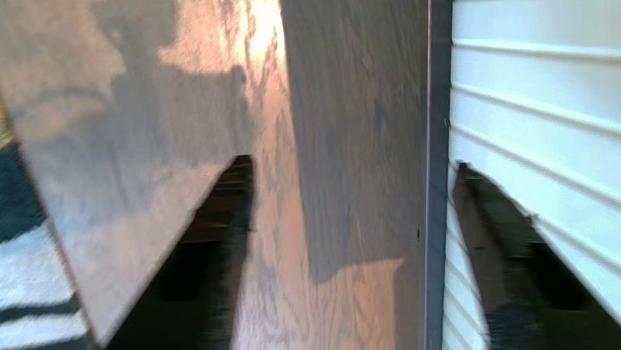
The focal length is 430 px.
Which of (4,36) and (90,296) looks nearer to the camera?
(4,36)

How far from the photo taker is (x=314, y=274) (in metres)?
0.573

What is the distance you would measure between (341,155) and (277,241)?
138mm

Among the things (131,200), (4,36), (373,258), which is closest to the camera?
(4,36)

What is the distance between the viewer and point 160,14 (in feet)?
1.449

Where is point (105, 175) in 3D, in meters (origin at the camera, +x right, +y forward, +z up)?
(-0.231, 0.481, 0.000)

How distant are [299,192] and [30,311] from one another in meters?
0.359

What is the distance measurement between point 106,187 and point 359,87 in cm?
31.3

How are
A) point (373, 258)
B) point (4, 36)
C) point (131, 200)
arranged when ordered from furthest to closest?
point (373, 258) → point (131, 200) → point (4, 36)

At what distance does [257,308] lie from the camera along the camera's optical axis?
574 millimetres

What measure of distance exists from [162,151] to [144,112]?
0.046 m

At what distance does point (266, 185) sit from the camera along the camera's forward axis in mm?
518

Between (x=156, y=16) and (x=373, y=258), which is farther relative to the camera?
(x=373, y=258)

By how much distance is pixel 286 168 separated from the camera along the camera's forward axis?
20.36 inches

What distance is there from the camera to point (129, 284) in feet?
1.731

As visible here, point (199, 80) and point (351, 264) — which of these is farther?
point (351, 264)

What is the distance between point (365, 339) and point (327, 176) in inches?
10.64

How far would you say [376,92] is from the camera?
0.509 meters

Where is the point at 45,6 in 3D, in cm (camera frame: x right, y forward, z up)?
(-25.8, 42.1, 16.3)

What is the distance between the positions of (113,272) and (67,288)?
0.057 m

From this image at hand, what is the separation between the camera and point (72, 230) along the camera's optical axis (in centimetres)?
49.4

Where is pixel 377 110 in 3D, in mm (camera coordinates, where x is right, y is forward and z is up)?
(80, 515, 78)

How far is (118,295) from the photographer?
530mm
